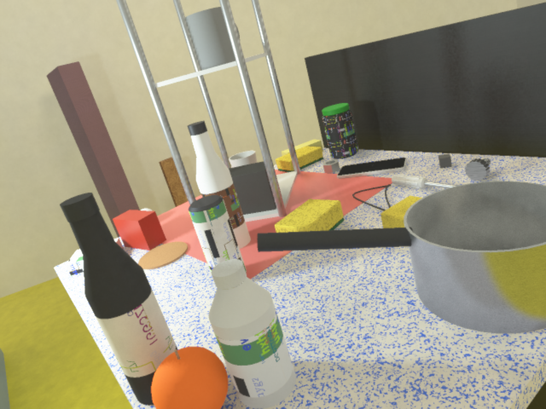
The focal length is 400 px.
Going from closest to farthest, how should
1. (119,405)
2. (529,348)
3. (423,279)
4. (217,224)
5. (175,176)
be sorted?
(529,348) < (423,279) < (217,224) < (119,405) < (175,176)

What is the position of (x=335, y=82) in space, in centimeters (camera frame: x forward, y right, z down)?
(116.3, 18.1, -35.3)

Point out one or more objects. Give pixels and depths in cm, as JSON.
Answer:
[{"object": "phone", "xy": [373, 168], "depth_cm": 91.9}, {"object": "sponge", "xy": [312, 216], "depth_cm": 67.6}, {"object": "bottle", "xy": [217, 180], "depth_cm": 68.3}]

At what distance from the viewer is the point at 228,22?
26.98 inches

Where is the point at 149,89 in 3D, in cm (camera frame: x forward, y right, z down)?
(75.6, -23.1, -21.5)

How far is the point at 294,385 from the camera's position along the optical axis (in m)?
0.406

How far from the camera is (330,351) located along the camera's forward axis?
0.437 metres

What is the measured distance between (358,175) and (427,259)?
1.681 ft

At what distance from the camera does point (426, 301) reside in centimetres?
45.6

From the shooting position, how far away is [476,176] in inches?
28.93

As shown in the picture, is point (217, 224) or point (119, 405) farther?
point (119, 405)

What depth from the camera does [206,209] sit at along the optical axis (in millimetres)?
570

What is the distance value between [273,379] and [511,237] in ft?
1.150

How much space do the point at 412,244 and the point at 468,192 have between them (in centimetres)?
13.4

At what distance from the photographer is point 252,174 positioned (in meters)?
0.819

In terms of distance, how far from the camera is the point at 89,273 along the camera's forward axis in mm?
386

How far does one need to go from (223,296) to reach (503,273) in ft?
0.846
